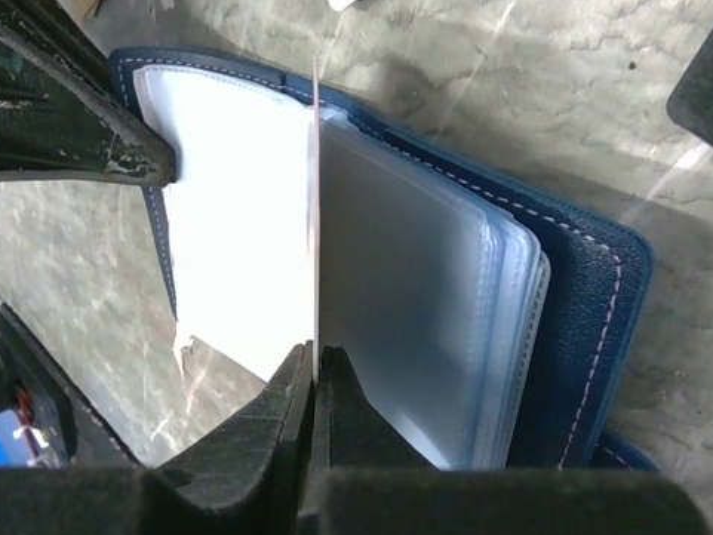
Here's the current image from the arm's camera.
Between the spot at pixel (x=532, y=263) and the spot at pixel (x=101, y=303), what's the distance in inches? about 10.3 inches
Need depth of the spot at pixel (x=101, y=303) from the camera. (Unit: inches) about 12.6 inches
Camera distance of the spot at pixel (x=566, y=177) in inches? about 4.6 inches
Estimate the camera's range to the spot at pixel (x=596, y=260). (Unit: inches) about 4.2 inches
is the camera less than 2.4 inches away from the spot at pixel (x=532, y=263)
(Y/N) N
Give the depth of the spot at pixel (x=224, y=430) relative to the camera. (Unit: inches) about 3.7 inches
